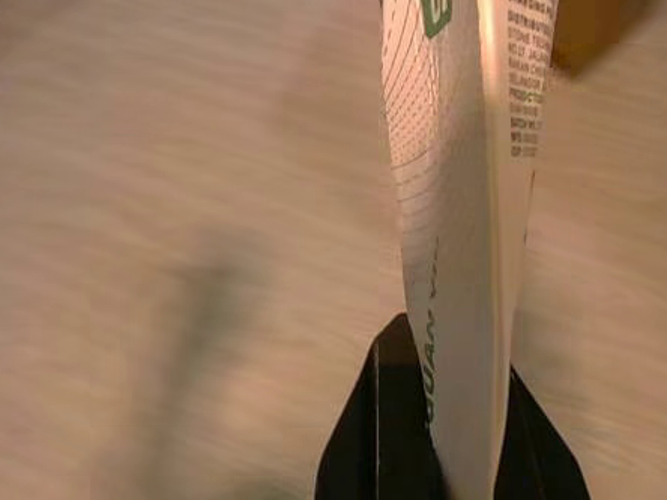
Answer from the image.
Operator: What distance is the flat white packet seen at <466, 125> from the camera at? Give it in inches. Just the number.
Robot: 2.4
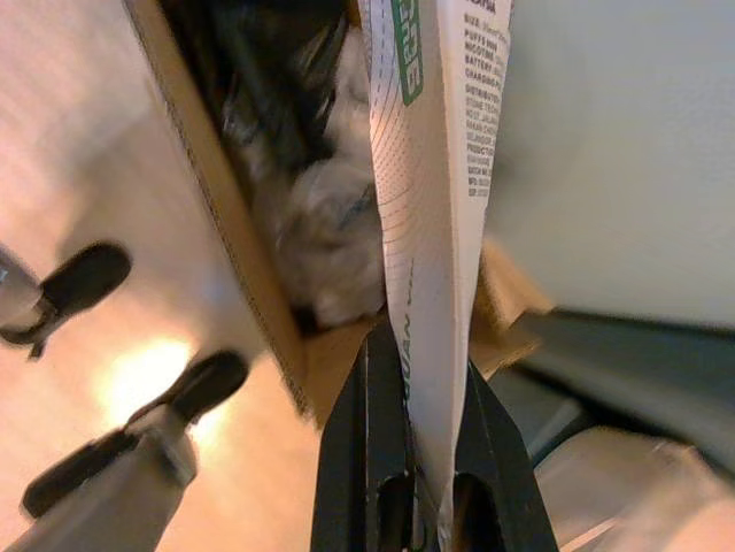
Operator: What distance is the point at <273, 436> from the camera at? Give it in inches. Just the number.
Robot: 27.7
